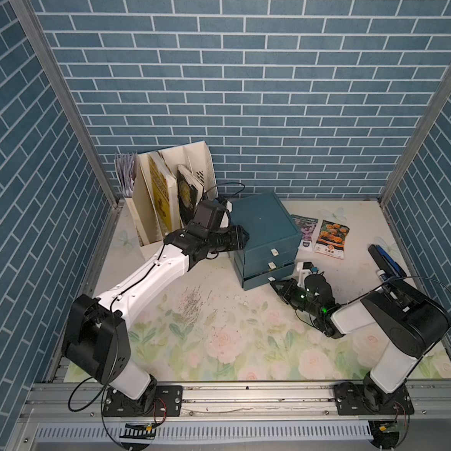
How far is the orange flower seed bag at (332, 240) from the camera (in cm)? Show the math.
Opposite edges: (317, 235), (346, 244)
True size ≈ 11.3 cm
Size in pixels = sqrt((346 - 317)^2 + (244 - 235)^2) = 30 px
Focal length ≈ 280 px
Depth = focal length * true size / size in pixels = 280 * 11.3 / 30 = 105.5 cm
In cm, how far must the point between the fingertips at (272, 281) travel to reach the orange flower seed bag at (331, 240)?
32.2
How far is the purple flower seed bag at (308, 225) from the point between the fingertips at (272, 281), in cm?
32.1
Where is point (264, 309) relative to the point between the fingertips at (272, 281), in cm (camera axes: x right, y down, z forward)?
-2.5, 8.8, -1.3
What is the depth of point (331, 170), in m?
1.16
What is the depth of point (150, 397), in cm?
66.2
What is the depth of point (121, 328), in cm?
42.7
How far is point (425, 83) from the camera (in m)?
0.90
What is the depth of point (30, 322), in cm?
76.6
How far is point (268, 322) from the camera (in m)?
0.90
